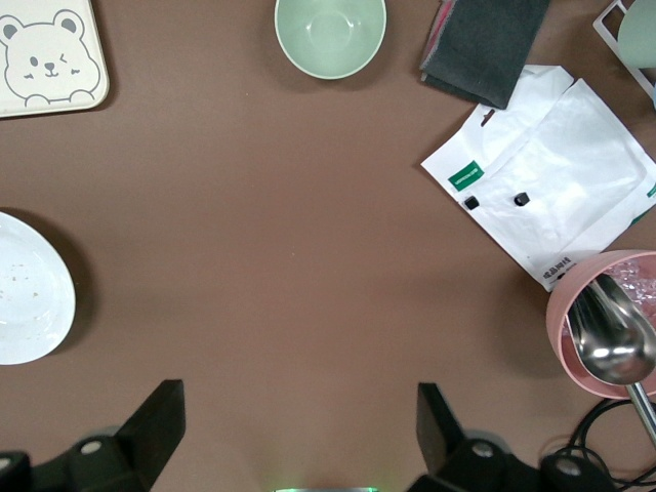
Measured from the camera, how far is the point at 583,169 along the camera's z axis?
502mm

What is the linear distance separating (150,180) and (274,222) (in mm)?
171

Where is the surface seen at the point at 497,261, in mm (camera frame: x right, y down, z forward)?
(233, 20, 551)

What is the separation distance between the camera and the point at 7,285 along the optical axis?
551 millimetres

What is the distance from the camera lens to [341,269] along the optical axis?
1.814 feet

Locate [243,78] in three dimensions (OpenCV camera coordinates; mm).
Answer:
(-107, -208, 485)

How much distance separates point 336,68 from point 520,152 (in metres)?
0.25

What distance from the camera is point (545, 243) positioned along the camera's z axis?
0.53 metres

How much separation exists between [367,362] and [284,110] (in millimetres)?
375

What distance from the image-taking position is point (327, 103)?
0.49m

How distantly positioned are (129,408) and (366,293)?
41.2 cm

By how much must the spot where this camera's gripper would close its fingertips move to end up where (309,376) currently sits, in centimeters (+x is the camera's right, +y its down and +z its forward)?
(-2.2, 13.5, 43.5)

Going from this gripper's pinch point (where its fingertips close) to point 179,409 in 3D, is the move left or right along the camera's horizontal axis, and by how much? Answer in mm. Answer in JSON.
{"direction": "left", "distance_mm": 45}

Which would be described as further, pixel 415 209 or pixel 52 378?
pixel 52 378

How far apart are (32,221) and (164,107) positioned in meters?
0.24

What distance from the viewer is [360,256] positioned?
548 millimetres

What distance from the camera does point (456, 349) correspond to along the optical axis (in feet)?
1.93

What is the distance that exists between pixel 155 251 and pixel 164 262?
0.065 feet

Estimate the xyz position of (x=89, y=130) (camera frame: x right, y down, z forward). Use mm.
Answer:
(-307, -149, 501)

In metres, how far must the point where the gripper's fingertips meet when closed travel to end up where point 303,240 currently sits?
0.39

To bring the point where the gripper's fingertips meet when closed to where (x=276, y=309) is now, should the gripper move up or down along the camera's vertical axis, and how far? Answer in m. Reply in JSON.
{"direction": "down", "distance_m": 0.028}

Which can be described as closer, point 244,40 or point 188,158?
point 244,40

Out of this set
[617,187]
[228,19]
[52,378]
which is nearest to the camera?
[228,19]

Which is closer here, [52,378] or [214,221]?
[214,221]

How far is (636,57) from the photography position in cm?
45.1

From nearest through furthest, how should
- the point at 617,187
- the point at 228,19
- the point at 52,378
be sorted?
the point at 228,19, the point at 617,187, the point at 52,378

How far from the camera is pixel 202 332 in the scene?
578 mm
